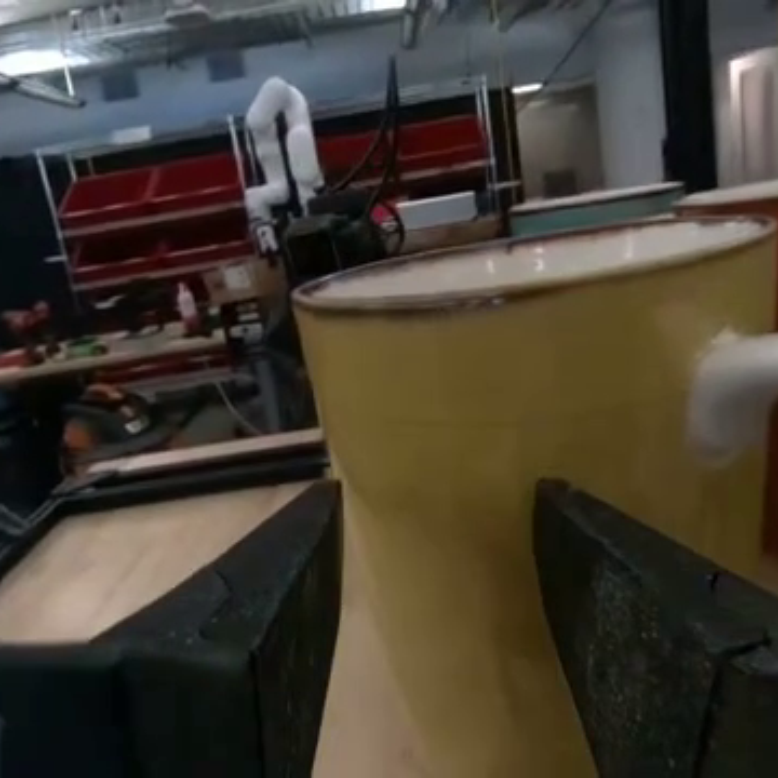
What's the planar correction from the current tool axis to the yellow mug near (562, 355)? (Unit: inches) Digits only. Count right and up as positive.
(0.7, 0.9)
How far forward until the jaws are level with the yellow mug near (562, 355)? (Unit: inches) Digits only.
0.5
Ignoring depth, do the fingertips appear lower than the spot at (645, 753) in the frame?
no
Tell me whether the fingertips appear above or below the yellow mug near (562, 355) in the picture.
below
